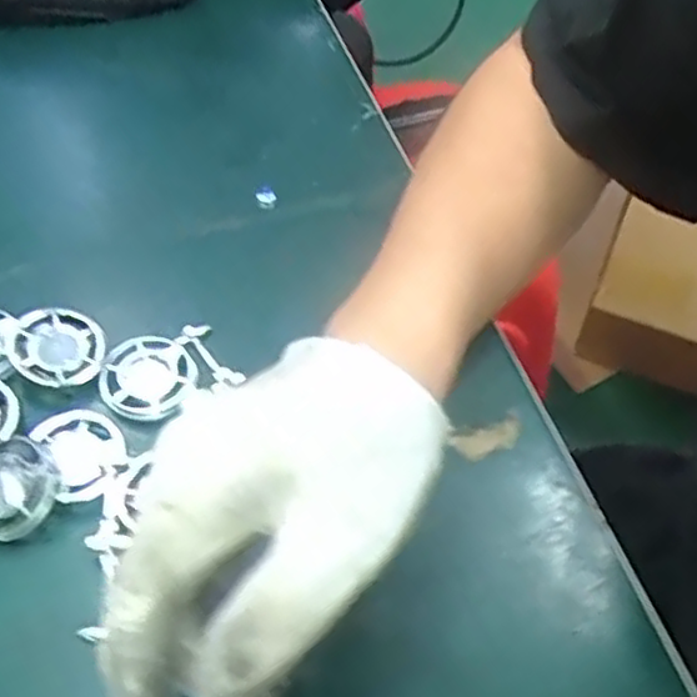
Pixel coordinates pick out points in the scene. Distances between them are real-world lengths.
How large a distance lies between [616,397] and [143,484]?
1087 millimetres

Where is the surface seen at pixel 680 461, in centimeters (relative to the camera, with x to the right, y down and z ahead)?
(18.4, 6.3, 45.9)

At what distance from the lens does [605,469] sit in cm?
48.6

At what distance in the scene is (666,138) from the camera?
1.245ft

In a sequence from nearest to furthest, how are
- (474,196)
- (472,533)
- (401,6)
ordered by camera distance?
(472,533) → (474,196) → (401,6)

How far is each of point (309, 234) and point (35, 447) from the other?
0.17m

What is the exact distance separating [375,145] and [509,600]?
0.832 ft

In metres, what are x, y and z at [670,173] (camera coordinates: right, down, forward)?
(0.157, -0.086, 0.408)

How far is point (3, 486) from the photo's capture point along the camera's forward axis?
32.8 centimetres

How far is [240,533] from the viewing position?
235mm

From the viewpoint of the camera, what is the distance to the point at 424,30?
119.2 cm

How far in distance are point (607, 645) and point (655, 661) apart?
0.057 feet

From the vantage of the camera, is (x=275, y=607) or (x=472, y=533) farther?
(x=472, y=533)

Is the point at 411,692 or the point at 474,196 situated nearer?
the point at 411,692

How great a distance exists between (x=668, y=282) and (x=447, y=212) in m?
0.74

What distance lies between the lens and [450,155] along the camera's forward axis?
39.6cm

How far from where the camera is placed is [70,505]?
32.3 centimetres

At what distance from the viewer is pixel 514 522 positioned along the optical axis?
1.084 ft

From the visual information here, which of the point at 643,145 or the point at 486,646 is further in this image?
the point at 643,145

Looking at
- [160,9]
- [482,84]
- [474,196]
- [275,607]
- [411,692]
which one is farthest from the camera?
[160,9]

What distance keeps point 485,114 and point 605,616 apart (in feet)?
0.77

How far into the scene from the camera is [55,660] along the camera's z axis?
30.0cm

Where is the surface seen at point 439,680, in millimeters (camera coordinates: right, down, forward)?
(33, 120, 300)
